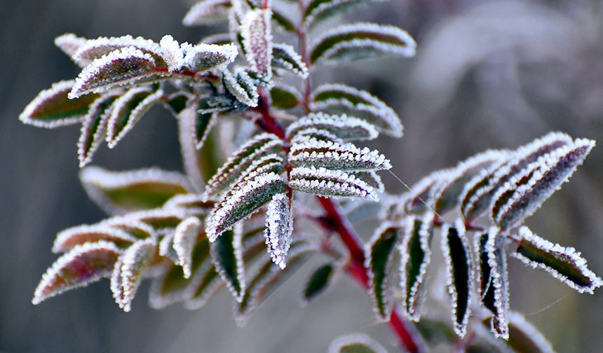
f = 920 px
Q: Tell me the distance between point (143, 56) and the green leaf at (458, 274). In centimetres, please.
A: Around 7.4 centimetres
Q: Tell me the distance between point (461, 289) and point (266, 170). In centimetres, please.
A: Around 4.5 centimetres
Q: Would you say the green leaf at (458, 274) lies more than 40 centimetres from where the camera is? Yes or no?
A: No
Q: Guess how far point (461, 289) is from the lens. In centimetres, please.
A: Around 18.0 centimetres
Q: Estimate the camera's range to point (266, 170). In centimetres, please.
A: Around 17.3 centimetres
